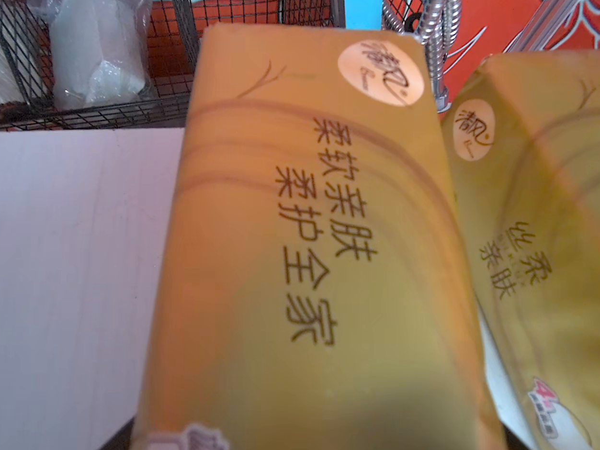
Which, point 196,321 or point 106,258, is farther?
point 106,258

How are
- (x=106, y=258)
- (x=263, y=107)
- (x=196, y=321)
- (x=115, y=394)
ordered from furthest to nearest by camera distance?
(x=106, y=258) → (x=115, y=394) → (x=263, y=107) → (x=196, y=321)

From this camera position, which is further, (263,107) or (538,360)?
(538,360)

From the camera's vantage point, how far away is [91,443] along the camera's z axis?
0.359 feet

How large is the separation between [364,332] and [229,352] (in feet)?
0.086

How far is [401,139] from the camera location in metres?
0.089

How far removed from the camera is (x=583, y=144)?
0.350 feet

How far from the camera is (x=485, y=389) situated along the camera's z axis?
0.064 metres

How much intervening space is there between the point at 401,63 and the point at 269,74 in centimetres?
4.4

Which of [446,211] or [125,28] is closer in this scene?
[446,211]

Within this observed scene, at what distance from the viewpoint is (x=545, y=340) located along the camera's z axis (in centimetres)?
11.7

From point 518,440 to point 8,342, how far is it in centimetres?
16.2

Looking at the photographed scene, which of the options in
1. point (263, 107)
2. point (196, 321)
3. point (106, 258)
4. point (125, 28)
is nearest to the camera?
point (196, 321)

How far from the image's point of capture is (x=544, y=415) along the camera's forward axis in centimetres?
12.1

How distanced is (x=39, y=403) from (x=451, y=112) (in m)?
0.198

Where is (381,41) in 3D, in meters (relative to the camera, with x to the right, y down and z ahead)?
(0.028, -0.059, 0.109)

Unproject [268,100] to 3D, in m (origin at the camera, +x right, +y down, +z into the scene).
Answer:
(-0.009, -0.033, 0.092)

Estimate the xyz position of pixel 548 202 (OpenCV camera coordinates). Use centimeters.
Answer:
(8.8, -0.7, 11.0)

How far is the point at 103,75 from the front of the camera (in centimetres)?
23.1

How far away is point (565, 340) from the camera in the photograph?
11.0 cm

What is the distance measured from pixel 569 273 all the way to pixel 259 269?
0.107 m

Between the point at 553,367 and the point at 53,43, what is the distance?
36.9cm

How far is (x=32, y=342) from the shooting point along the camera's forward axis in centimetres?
12.1
